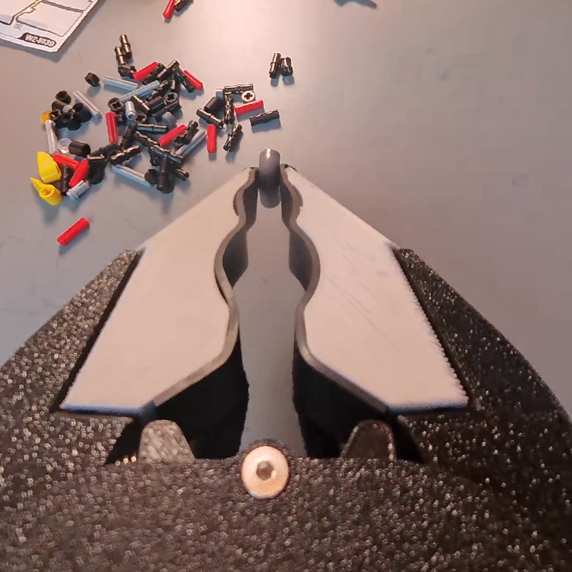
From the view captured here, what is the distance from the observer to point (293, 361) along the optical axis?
160mm

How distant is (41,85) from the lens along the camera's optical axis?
0.720 ft

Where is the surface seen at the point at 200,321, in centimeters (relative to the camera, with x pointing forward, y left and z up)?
(8.0, 1.7, -0.6)

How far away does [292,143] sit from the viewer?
199mm

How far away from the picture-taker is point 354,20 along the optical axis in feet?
0.72

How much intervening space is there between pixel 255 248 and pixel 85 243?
82 millimetres

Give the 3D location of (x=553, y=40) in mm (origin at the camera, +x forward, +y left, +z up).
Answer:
(207, -148, 137)

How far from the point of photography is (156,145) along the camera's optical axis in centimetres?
19.0

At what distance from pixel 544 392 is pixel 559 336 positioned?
11.5 centimetres

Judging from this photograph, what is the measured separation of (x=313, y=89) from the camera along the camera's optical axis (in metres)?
0.21

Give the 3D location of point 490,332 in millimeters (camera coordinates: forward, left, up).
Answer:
(80, -38, -8)

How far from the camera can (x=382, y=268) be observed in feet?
0.30

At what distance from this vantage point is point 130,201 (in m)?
0.20

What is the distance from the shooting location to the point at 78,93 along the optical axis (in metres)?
0.21
